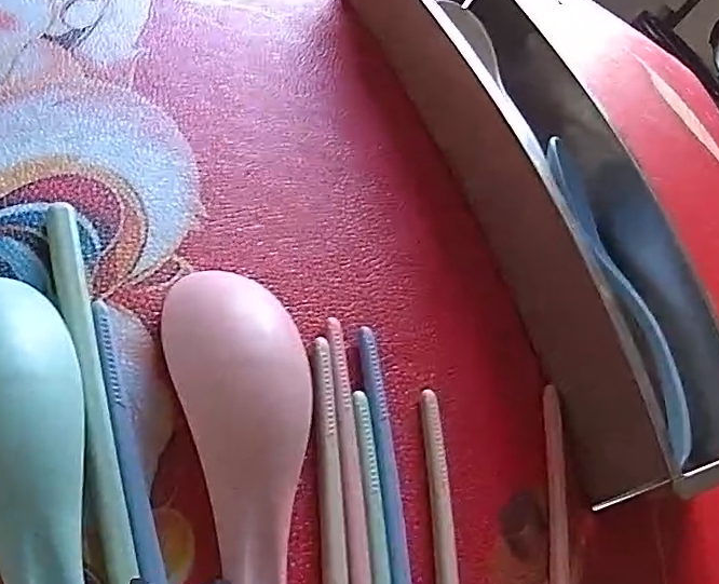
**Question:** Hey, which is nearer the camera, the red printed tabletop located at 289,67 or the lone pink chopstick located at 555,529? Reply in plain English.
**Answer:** Closer: the lone pink chopstick

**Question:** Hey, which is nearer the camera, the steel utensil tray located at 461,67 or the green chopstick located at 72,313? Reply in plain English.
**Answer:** Closer: the green chopstick

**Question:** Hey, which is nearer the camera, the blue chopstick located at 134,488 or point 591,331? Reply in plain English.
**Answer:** Closer: the blue chopstick located at 134,488

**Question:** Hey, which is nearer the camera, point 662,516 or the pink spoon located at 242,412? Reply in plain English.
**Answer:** Closer: the pink spoon located at 242,412

